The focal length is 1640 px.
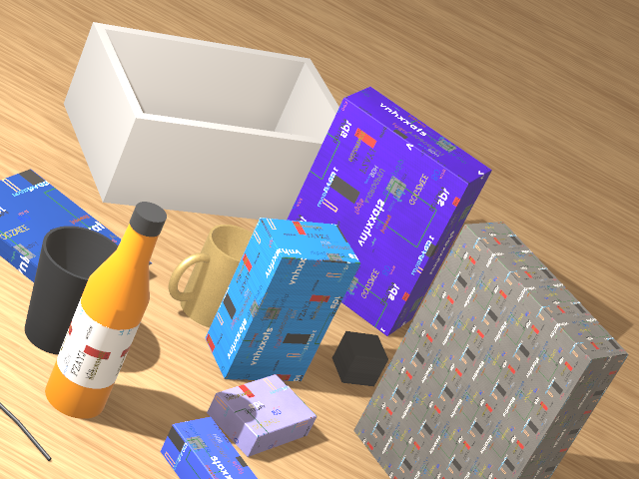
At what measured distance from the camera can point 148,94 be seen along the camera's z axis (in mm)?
2051

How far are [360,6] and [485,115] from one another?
0.298m

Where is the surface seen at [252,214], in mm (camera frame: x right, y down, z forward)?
(-81, -31, 1981)

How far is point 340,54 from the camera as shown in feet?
8.037

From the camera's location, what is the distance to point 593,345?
1.496 meters

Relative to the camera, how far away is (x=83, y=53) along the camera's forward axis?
198.8 centimetres

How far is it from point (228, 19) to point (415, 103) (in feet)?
0.987

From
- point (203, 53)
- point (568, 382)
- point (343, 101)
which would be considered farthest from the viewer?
point (203, 53)

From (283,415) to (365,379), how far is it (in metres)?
0.168

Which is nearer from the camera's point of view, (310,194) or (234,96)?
(310,194)

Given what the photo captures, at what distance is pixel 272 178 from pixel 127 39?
0.246m

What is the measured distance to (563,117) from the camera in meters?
2.579

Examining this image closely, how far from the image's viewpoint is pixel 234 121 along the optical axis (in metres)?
2.125

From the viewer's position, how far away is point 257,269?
1.670m

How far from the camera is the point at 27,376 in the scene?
1598mm

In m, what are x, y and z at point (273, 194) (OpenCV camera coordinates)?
(-0.056, -0.055, 1.972)

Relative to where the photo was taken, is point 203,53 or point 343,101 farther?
point 203,53
